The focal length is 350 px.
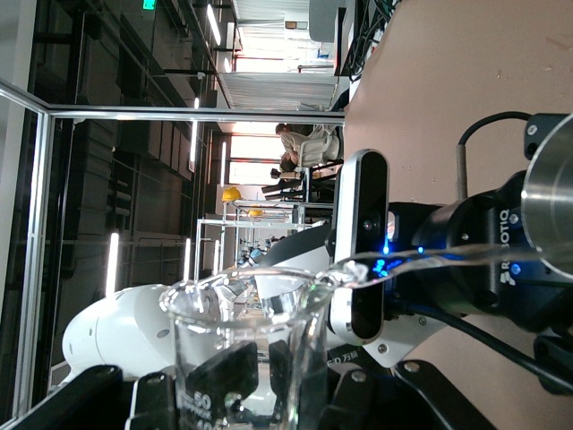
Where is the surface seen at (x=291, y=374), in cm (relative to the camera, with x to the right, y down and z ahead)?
(0.1, 4.8, 10.5)

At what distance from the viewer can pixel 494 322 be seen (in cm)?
34.1

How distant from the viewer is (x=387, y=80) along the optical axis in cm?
76.6

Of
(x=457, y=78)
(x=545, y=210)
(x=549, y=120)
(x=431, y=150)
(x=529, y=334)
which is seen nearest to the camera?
(x=545, y=210)

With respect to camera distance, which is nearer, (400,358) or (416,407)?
(416,407)

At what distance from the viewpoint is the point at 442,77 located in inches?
19.19

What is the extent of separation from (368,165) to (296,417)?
4.72 inches

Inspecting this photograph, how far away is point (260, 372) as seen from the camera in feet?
0.333

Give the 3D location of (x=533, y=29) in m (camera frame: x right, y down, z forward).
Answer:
(0.220, -0.168, 0.308)

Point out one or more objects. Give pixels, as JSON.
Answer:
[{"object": "glass cup", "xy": [246, 345]}]

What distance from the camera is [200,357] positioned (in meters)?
0.100

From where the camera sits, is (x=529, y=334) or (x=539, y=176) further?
(x=529, y=334)

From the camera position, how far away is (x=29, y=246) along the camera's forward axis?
1275 millimetres

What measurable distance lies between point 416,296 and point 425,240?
32mm

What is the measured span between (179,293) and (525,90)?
1.156 feet

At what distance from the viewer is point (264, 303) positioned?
0.131m

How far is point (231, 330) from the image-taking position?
3.87 inches
